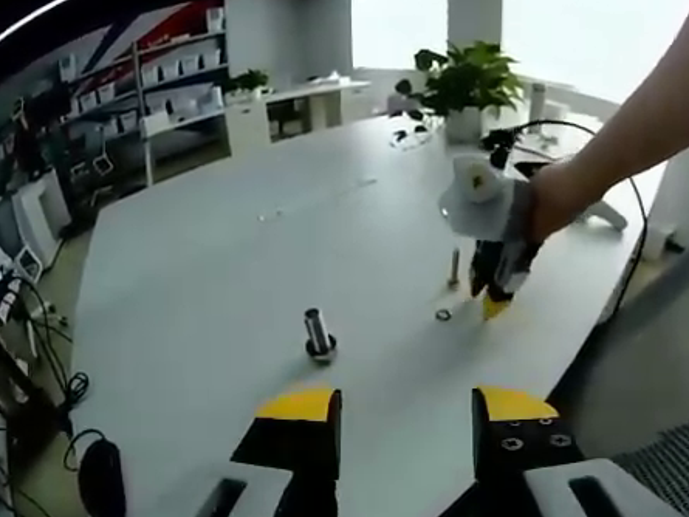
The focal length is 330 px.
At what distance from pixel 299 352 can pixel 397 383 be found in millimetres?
118

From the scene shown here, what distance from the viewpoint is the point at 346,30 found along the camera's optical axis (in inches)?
163.92

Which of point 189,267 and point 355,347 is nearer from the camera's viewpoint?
point 355,347

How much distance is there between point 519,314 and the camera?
364 mm

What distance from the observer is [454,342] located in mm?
348

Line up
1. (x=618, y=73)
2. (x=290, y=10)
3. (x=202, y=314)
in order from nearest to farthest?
(x=202, y=314)
(x=618, y=73)
(x=290, y=10)

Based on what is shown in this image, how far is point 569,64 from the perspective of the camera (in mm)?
1858

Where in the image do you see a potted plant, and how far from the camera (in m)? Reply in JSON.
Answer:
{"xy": [468, 78], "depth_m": 0.852}

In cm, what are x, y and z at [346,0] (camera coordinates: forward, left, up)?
(389.3, 17.3, 388.6)

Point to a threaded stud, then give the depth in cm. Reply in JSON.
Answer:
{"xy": [319, 333], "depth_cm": 33.2}

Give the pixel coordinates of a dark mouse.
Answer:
(104, 480)

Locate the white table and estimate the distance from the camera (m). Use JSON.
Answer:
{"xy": [223, 256], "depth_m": 0.563}

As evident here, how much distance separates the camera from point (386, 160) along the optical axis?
881mm

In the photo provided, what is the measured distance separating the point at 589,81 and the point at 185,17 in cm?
613.7

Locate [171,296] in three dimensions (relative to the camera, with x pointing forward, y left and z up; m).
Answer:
(0.482, 0.286, -0.062)

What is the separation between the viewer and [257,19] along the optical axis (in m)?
4.700

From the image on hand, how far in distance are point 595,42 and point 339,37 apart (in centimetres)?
385.4

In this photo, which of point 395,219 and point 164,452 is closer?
point 164,452

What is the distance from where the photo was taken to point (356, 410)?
29.8cm

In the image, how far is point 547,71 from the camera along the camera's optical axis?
2059mm

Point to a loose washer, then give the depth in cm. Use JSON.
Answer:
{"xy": [443, 316], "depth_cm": 38.3}

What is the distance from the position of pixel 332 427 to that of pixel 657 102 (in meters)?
0.306
